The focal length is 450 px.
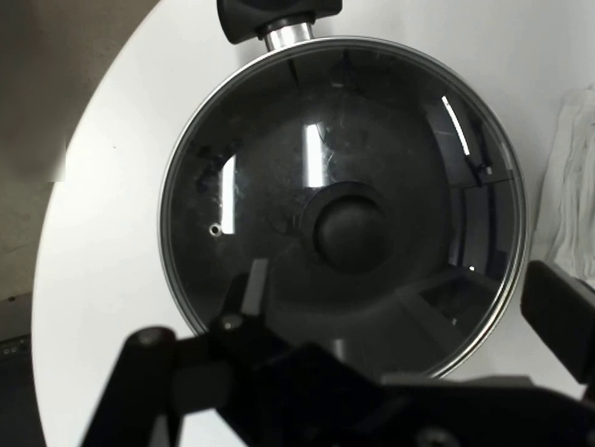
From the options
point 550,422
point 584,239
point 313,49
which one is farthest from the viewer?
point 584,239

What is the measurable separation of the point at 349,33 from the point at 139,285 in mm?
302

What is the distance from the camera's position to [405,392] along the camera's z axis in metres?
0.09

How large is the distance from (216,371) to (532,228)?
0.38 m

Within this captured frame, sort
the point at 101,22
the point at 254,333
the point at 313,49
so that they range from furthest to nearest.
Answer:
1. the point at 101,22
2. the point at 313,49
3. the point at 254,333

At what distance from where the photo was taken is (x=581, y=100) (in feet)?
1.27

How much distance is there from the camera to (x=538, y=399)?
9.1 cm

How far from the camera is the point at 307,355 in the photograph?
9.6 centimetres

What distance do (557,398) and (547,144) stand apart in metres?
0.37

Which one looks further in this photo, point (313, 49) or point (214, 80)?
point (214, 80)

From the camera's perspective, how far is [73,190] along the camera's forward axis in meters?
0.43

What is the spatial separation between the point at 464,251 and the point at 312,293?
13.9 centimetres

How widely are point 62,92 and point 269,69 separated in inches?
40.98

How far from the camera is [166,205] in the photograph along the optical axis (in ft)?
1.08

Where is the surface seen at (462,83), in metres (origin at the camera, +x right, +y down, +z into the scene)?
(0.105, -0.089, 0.286)

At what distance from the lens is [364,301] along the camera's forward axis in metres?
0.41

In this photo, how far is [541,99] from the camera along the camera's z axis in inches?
15.63

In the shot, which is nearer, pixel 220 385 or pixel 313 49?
pixel 220 385

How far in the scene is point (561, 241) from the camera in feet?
1.27

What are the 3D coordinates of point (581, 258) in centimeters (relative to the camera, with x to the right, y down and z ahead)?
(24.1, 3.0, 37.9)

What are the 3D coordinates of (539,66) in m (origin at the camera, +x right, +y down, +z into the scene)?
(0.213, -0.138, 0.394)

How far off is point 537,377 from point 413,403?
43.1cm

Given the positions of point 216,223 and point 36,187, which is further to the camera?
point 36,187
